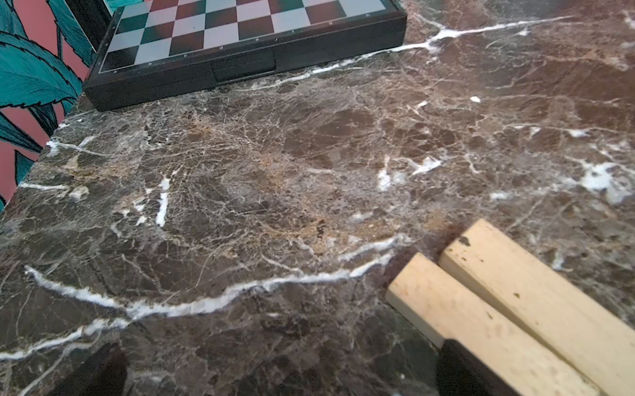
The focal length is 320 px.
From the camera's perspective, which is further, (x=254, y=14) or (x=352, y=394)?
(x=254, y=14)

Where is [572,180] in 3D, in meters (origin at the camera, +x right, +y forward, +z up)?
(0.143, 0.200, 0.010)

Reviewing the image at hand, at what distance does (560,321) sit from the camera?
0.144 meters

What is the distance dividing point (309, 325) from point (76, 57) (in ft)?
1.313

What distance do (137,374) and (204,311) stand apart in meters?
0.041

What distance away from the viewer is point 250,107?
264mm

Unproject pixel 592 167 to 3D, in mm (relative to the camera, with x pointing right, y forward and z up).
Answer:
(157, 205, 18)

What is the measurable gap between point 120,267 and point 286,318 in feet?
0.360

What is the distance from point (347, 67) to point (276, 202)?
0.477 ft

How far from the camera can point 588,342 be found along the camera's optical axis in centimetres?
14.0

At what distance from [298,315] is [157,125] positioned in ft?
0.656

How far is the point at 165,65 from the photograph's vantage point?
0.259 m

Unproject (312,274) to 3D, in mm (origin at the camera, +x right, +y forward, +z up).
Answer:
(-4, 178, -39)

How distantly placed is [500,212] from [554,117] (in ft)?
0.287

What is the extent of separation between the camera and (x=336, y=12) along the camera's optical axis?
0.915 ft

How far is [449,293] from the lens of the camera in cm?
15.2

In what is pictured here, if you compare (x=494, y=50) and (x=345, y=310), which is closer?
(x=345, y=310)

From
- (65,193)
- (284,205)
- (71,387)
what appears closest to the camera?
(71,387)

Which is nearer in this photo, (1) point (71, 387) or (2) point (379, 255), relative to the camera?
(1) point (71, 387)

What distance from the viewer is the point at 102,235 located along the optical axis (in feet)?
0.660

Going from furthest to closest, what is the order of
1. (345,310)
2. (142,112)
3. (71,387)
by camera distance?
(142,112), (345,310), (71,387)

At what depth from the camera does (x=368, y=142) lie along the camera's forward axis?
23.0 cm

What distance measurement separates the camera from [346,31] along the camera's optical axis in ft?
0.875
